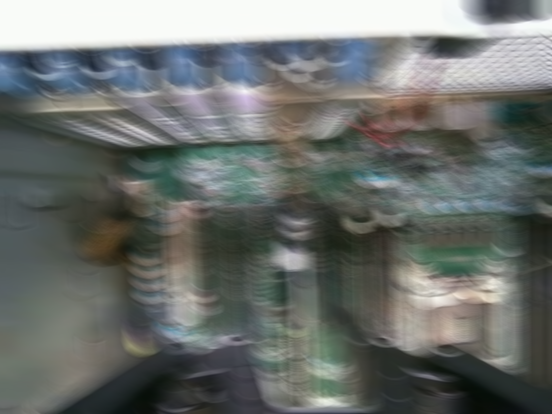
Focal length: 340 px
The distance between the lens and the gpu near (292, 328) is 17.8 centimetres.
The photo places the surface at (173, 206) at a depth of 22.8 centimetres.
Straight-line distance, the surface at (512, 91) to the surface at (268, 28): 19.1 centimetres.
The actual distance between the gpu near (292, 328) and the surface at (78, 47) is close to 15.0 centimetres.
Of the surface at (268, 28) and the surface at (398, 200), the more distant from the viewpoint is the surface at (398, 200).
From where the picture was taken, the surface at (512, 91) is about 20.7 centimetres away.
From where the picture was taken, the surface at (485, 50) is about 14.4 centimetres away.
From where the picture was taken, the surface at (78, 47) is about 8.9 centimetres away.
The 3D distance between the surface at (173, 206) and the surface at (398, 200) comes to 15.7 centimetres.
